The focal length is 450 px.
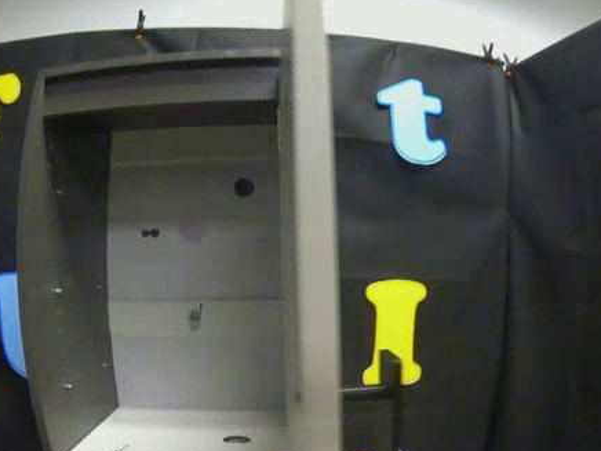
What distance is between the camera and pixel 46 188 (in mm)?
545

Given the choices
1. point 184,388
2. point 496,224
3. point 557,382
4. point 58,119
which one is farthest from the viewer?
point 496,224

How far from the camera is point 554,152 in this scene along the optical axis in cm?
99.4

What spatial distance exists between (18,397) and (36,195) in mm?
629

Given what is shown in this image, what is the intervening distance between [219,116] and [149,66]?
0.16m

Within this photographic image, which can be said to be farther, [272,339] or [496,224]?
[496,224]

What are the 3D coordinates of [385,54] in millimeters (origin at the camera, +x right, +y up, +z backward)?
(216, 522, -1102)

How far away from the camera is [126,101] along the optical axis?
545 mm

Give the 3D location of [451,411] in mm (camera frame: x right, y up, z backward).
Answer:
(385, -540, -1015)

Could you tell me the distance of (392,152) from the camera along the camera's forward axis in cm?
106.0

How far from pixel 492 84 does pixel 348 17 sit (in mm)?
454

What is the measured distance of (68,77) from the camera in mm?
531

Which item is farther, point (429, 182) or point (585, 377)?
point (429, 182)

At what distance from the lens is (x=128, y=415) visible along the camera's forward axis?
0.68 meters

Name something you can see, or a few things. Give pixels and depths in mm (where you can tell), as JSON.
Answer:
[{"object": "pale shelf", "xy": [172, 442], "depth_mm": 577}, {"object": "shoe cabinet door", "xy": [308, 276]}]

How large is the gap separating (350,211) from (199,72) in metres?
0.57

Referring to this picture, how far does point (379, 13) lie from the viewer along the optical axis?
3.715 feet

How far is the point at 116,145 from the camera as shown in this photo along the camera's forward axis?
2.602ft
